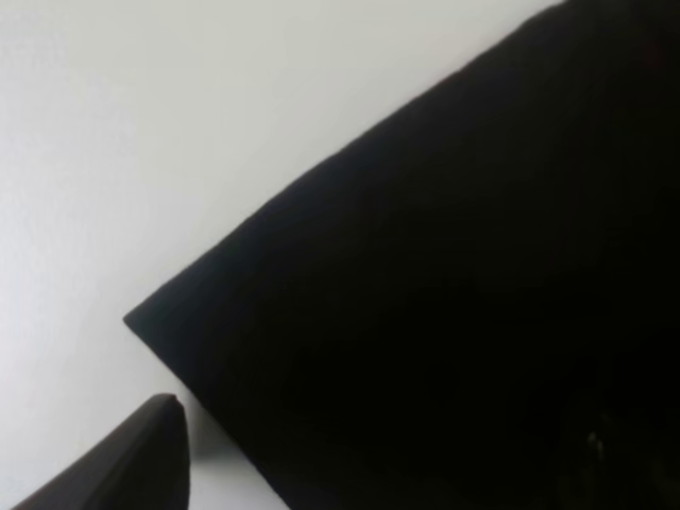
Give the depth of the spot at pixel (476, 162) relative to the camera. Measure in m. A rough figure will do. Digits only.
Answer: 0.12
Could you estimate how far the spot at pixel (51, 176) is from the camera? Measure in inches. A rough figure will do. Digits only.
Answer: 5
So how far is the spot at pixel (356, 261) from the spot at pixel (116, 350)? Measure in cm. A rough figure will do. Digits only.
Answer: 5
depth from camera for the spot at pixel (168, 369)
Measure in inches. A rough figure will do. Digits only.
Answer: 5
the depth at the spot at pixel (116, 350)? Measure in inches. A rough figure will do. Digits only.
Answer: 5
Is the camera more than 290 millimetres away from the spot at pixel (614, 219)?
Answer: Nope.
